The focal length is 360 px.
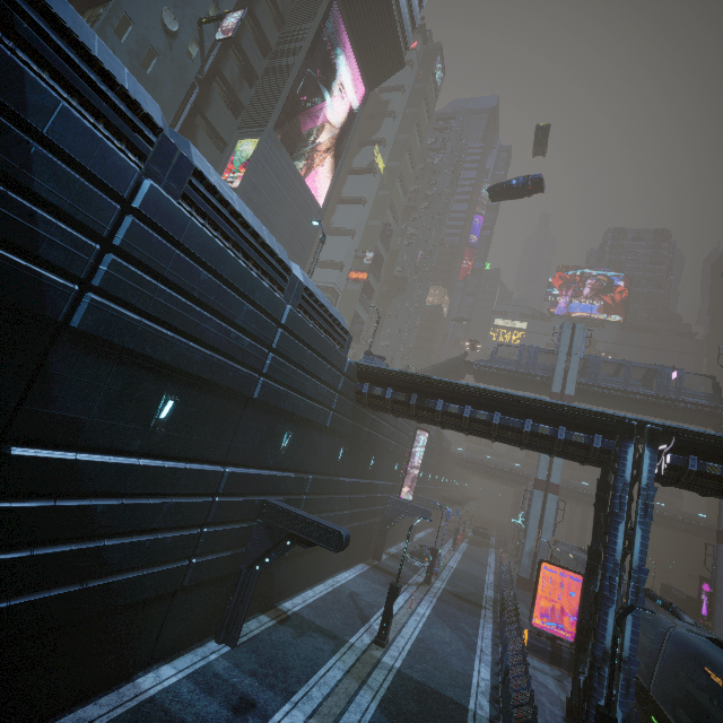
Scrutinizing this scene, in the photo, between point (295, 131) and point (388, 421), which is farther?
point (295, 131)

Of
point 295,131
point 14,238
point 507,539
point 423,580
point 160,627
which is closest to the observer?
point 14,238

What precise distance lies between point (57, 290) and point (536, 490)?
39123 mm

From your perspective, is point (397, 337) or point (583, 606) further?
point (397, 337)

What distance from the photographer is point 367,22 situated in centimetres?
3225

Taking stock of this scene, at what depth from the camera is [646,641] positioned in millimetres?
15688

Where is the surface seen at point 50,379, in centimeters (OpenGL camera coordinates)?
(-607, -34, -705)

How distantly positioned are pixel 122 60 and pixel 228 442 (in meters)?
20.2

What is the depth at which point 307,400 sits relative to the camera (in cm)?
1560

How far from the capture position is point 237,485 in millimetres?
12367

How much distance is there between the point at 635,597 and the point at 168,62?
33342 mm

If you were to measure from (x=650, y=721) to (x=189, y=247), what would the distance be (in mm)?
23148

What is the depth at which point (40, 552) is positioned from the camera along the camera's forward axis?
23.8 ft

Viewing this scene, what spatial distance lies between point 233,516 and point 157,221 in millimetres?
9521

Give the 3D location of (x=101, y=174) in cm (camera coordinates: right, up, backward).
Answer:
(-506, 363, -702)

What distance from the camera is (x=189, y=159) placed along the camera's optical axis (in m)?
9.09

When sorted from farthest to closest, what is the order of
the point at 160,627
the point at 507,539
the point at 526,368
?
the point at 507,539 > the point at 526,368 > the point at 160,627

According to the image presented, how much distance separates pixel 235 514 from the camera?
41.1 feet

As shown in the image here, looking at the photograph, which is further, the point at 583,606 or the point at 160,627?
the point at 583,606

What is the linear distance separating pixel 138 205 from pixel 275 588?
16.1m

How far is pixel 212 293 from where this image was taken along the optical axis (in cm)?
995

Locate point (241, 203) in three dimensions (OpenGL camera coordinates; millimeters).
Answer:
(-3817, 5000, -11469)

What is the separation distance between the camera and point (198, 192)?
9711 millimetres
